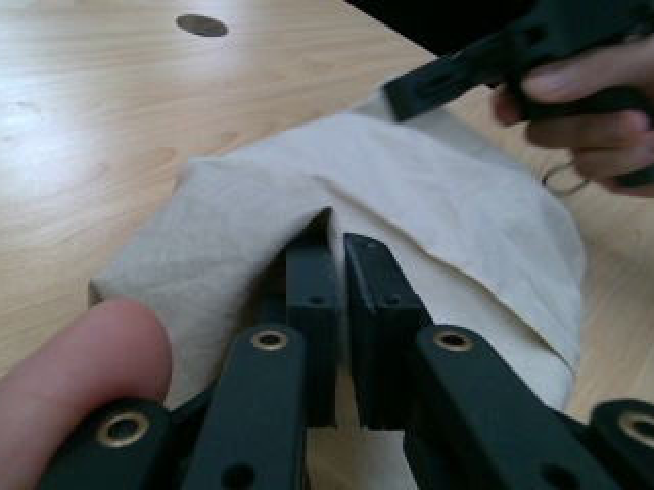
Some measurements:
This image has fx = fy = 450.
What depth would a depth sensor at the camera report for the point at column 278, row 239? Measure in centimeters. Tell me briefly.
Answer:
It's about 10.7 cm away.
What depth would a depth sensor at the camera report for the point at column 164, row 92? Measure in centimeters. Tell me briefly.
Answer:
It's about 31.1 cm away.
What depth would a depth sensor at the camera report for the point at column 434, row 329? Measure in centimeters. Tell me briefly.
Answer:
It's about 7.7 cm away.
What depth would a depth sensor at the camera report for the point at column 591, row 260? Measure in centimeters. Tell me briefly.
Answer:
It's about 31.6 cm away.
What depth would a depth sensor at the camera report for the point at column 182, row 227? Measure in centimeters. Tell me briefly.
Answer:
It's about 11.9 cm away.
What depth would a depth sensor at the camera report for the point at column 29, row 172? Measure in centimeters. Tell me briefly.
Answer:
It's about 22.2 cm away.
